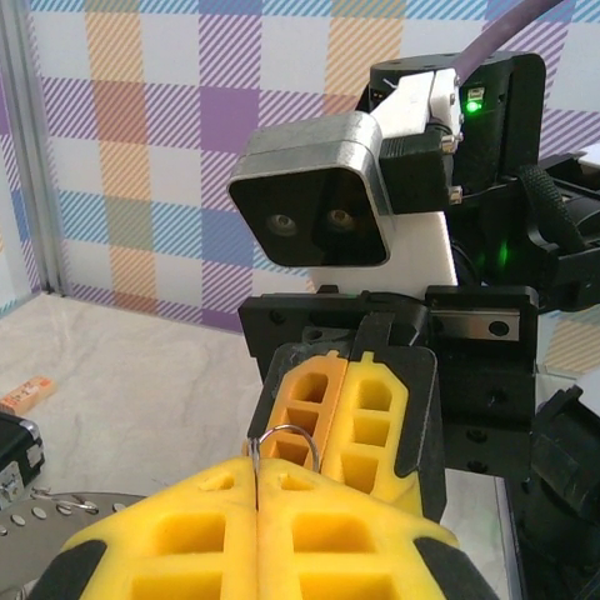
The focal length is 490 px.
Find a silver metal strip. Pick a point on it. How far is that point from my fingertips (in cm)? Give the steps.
Where the fingertips would meet: pixel (257, 487), depth ~ 9.3 cm
Silver metal strip: pixel (44, 231), depth ~ 84.8 cm
Forward = object depth - fingertip depth = 84.8 - 9.3 = 75.5 cm
Right of the fingertips ~ -36.2 cm
Down from the fingertips ~ -15.6 cm
Distance = sqrt(forward**2 + right**2 + down**2) = sqrt(75.5**2 + (-36.2)**2 + (-15.6)**2) = 85.2 cm
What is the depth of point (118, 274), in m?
0.875
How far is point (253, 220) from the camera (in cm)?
15.3
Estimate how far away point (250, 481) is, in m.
0.080
